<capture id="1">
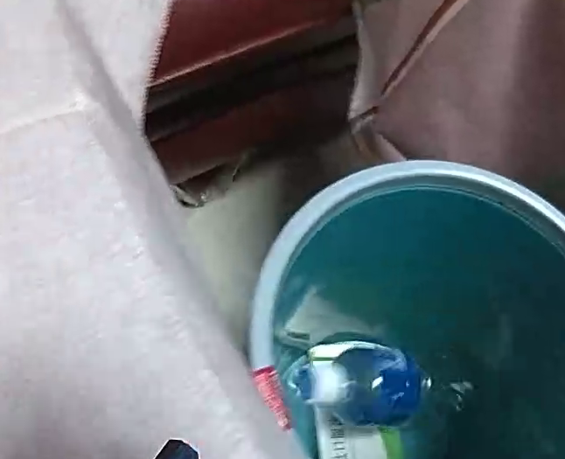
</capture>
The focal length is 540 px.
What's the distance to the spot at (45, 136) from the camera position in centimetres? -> 21.8
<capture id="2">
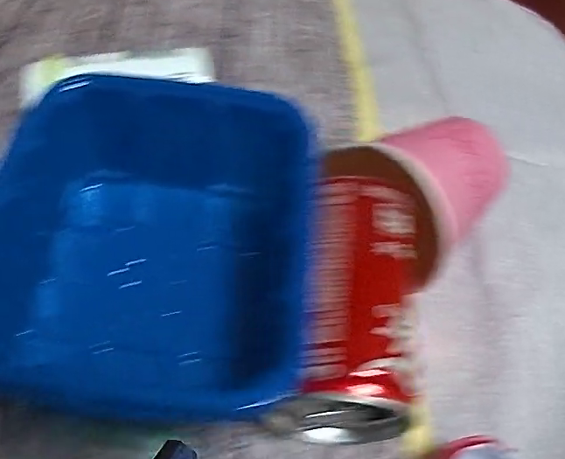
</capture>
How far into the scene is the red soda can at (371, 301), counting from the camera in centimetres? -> 17.8
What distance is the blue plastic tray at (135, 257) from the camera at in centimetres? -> 23.5
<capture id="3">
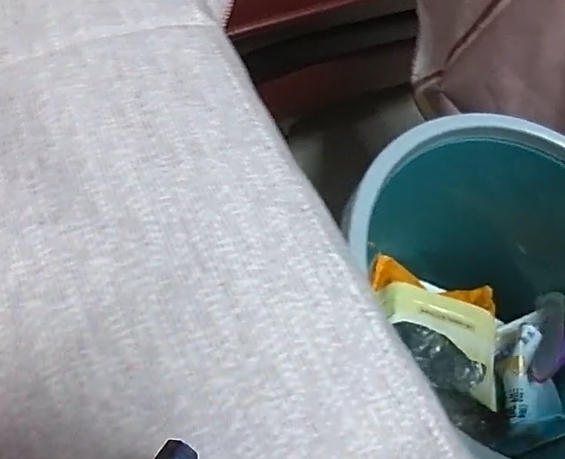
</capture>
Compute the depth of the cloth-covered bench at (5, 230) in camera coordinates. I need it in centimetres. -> 17.2
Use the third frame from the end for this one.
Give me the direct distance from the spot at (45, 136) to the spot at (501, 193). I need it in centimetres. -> 26.1
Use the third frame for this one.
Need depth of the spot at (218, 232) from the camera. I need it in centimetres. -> 18.3
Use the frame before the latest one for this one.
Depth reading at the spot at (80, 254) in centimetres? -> 23.1
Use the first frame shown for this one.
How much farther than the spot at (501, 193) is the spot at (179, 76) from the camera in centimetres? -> 14.2
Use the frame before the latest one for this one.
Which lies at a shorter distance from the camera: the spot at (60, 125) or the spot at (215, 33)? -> spot at (60, 125)
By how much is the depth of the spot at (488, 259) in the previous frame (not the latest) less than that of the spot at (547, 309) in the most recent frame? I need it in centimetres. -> 11.7
